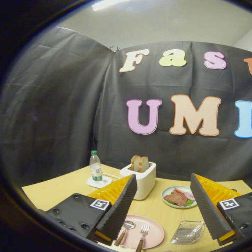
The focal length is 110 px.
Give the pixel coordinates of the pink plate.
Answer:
(154, 234)

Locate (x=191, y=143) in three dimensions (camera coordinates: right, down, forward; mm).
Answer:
(409, 133, 631)

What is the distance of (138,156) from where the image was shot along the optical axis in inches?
21.97

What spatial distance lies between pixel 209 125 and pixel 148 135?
43.2cm

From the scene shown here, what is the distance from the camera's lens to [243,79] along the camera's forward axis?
1.339 feet

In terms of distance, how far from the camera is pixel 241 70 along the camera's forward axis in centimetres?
40.5

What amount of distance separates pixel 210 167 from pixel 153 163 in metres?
0.395

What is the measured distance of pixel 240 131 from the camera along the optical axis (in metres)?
0.440

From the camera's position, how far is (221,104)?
524mm

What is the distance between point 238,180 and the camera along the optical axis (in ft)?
1.272

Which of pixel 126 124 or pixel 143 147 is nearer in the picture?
pixel 143 147

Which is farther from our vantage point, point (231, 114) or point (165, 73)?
point (165, 73)

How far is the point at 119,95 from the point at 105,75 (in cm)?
36.8

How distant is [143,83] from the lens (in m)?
0.842

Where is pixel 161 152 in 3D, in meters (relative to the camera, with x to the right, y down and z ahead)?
(0.239, 0.214, 0.747)

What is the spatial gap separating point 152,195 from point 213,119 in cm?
63.3

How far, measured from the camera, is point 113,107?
0.995m
